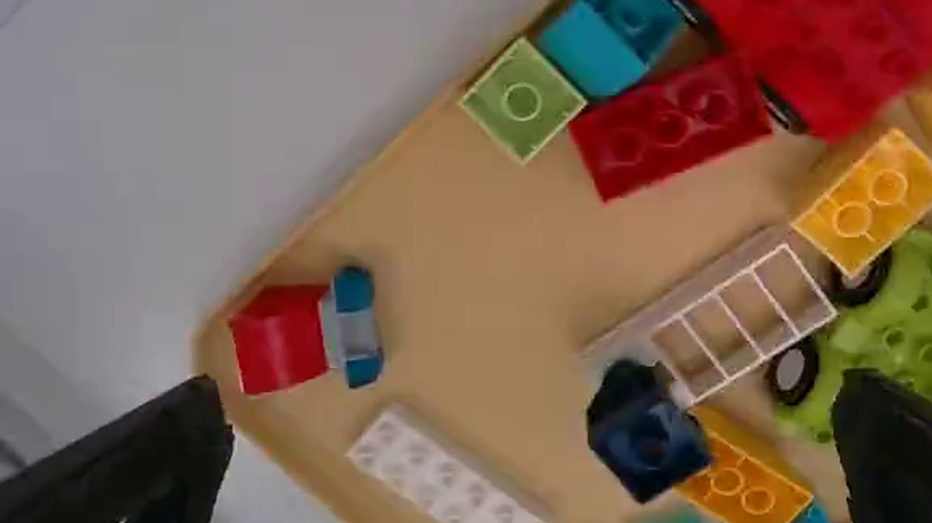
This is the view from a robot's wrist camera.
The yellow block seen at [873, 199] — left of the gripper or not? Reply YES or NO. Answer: NO
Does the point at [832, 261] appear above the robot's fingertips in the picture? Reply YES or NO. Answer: YES
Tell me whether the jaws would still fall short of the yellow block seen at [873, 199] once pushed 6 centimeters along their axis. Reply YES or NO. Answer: YES
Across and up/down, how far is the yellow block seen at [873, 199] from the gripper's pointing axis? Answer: 12.2 centimeters to the right / 3.3 centimeters down
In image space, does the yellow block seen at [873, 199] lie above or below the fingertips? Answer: above
